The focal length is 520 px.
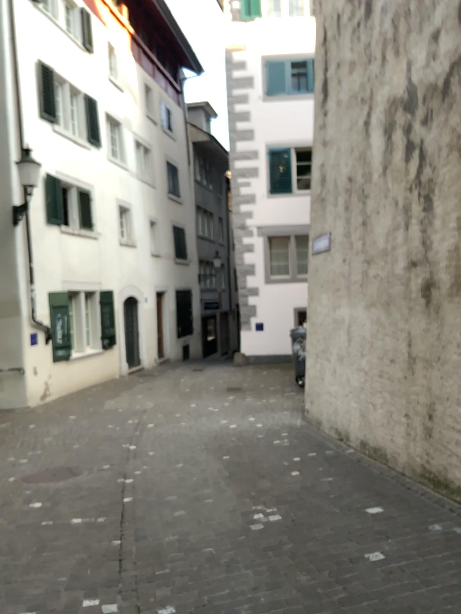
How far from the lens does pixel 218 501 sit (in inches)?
176

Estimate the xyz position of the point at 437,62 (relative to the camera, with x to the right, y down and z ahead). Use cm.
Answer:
(166, -191, 417)

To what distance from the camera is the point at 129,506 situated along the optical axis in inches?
180

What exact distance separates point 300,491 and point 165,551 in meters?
1.44

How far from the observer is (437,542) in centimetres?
330

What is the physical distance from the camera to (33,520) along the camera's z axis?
434 cm

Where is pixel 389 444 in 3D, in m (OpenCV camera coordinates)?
(1.49, 1.34, 4.86)

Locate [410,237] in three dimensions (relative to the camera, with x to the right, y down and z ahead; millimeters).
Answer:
(1571, -546, 4508)

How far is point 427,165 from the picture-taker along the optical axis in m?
4.26

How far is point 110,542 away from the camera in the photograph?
3.76 metres

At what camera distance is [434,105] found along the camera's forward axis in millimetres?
4191

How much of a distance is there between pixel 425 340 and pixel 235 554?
90.7 inches

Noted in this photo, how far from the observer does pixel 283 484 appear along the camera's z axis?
474 cm

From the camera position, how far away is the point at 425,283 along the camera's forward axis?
4383 mm

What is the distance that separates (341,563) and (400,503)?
1.16 metres
